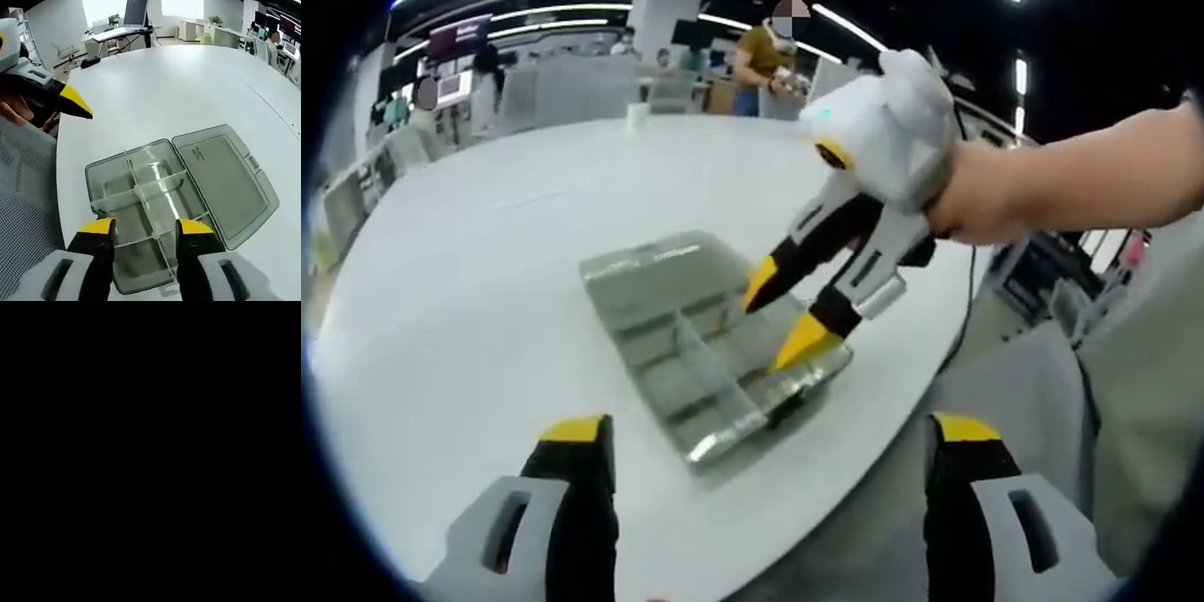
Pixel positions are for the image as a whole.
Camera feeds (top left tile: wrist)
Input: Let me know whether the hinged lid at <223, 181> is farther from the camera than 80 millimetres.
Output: yes
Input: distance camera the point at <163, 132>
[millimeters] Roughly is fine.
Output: 257 millimetres
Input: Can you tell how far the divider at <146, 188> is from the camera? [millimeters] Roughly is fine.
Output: 154 millimetres
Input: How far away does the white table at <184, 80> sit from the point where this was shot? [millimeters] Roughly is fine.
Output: 367 millimetres
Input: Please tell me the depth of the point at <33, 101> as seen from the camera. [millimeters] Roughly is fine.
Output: 121 millimetres
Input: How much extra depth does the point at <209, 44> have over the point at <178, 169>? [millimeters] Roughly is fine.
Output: 2575 millimetres
